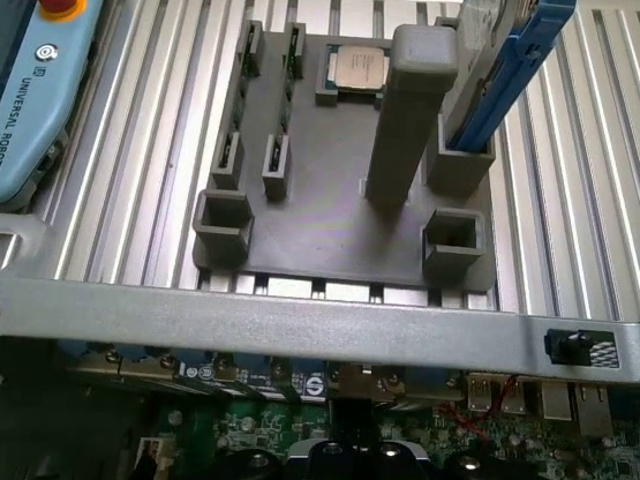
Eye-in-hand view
Question: From the viewpoint of this shot, is the spot at (346,17) under 26 cm away? (yes/no)
Answer: no

Question: Determine whether the spot at (126,460) is positioned farther from the camera than the spot at (617,215). (yes/no)
Answer: no

Question: Please report the distance between the lens and the teach pendant @ (16,74). Answer in cm. Reply in plain English.
Answer: It's about 33.2 cm away.

Question: Estimate the distance that separates the teach pendant @ (16,74) and the CPU @ (360,66). Answer in cm. Reply in plain English.
Answer: It comes to 26.2 cm.

Question: In the actual world, the grey fixture @ (329,199) is how far from the spot at (126,460)? Answer in cm. Reply in plain English.
Answer: That's roughly 20.7 cm.

Question: Which one is more distant from the lens: the spot at (1,203) or the CPU @ (360,66)? Reply in plain English.
Answer: Looks like the CPU @ (360,66).

